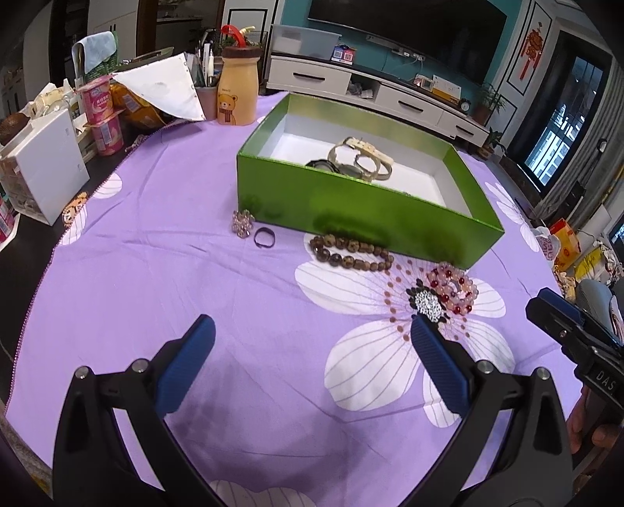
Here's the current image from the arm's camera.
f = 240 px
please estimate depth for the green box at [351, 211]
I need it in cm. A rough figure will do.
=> 21
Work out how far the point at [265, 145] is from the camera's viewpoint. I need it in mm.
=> 258
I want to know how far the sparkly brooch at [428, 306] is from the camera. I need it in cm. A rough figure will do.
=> 21
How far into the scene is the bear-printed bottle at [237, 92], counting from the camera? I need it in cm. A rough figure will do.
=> 31
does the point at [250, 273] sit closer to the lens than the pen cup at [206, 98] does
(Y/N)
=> Y.
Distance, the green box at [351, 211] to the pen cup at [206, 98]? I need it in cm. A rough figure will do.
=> 33
